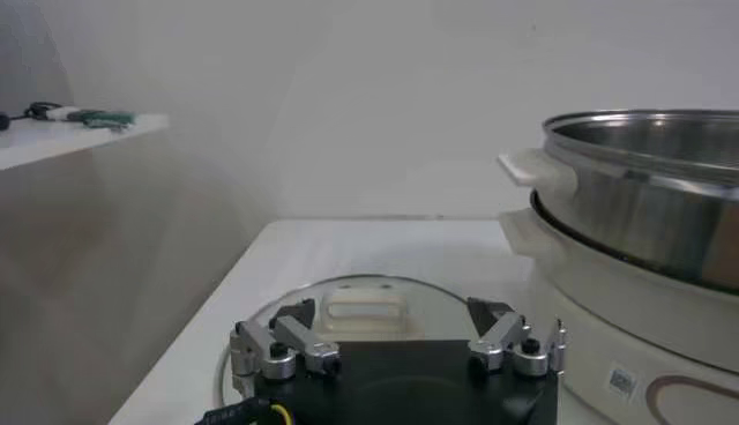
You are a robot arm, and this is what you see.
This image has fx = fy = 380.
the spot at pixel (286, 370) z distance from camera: 15.4 cm.
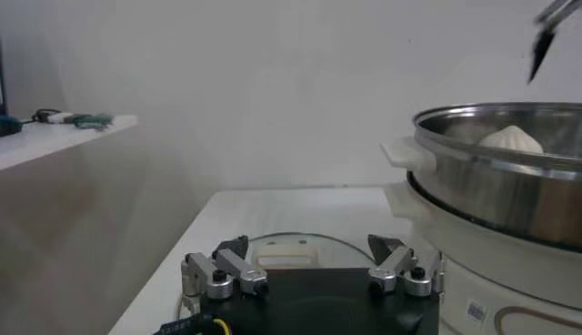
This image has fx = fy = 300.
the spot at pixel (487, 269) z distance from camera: 27.5 cm.
